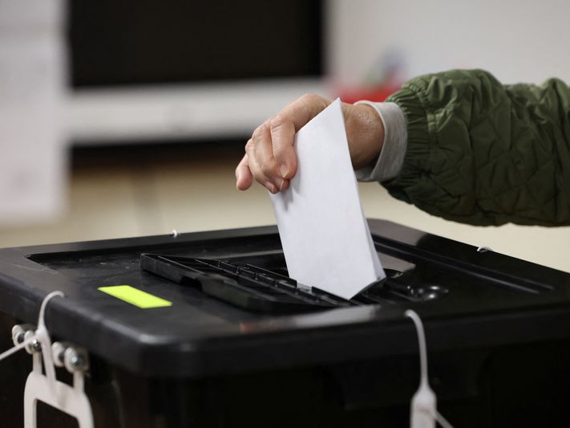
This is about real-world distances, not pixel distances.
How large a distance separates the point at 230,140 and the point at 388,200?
2.57ft

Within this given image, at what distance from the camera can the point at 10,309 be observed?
1.38 meters

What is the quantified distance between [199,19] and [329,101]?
3974 mm

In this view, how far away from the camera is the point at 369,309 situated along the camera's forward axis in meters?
1.21

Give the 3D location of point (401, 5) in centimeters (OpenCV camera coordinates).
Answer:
(35, -62, 587)

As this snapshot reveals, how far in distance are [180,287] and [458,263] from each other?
272 millimetres

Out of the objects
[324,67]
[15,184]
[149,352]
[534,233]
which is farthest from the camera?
[324,67]

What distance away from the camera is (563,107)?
2.02 meters

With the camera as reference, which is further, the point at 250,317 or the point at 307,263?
the point at 307,263

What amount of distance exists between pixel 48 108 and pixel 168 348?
4013mm

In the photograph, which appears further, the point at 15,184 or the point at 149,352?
the point at 15,184

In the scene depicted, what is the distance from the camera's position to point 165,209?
5040 millimetres

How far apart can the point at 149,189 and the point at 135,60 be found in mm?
476

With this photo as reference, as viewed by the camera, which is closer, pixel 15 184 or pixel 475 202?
pixel 475 202

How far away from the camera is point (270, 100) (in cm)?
590

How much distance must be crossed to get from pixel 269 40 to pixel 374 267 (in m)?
4.57

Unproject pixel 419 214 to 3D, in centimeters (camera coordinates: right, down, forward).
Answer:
(33, 0, 486)

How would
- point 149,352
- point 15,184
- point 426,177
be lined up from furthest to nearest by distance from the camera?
point 15,184
point 426,177
point 149,352

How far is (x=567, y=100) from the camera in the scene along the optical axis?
6.66 ft

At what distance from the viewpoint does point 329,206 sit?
145cm

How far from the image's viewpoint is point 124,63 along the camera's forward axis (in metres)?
5.60

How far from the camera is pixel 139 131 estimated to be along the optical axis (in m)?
5.63

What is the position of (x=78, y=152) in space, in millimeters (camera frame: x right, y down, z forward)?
(-575, -172, 5470)
